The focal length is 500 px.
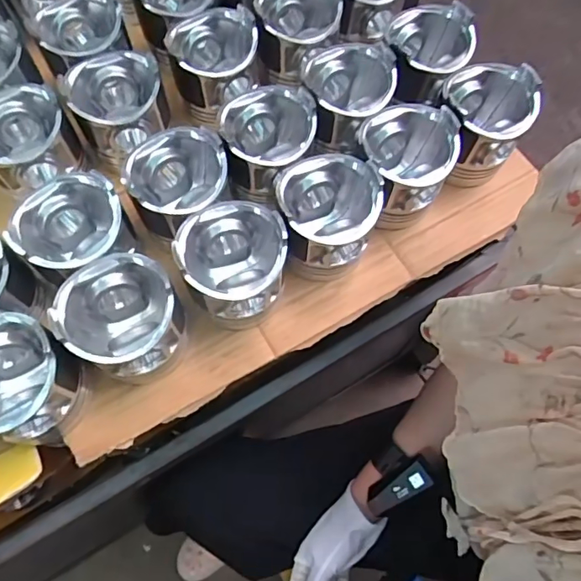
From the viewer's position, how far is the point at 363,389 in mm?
1151

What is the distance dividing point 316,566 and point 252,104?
470mm

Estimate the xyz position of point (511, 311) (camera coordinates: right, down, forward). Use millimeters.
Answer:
(136, 13, 304)

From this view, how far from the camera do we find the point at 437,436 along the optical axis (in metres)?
0.51

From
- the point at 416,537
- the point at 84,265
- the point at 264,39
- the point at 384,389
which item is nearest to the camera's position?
the point at 84,265

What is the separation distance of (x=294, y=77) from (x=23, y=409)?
379 mm

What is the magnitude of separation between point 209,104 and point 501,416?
1.205ft

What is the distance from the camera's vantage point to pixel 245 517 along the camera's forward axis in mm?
610

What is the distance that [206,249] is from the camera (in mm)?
407

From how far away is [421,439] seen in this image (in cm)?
51.5

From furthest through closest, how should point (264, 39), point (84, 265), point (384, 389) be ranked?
point (384, 389) > point (264, 39) > point (84, 265)

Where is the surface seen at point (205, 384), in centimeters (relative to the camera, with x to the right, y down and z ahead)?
(-7.0, 7.7, 40.7)

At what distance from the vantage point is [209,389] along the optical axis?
405 millimetres

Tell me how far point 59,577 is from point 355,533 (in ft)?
2.51

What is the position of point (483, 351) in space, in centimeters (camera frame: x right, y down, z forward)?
(12.6, 4.0, 32.3)

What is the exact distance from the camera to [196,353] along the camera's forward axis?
416 millimetres

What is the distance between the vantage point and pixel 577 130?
1.39 meters

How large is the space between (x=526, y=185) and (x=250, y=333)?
302mm

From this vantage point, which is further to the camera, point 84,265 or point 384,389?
point 384,389

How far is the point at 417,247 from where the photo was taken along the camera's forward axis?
0.46 m

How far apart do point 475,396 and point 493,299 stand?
90 mm

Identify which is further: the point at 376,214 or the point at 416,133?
the point at 416,133

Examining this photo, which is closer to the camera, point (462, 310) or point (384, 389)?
point (462, 310)
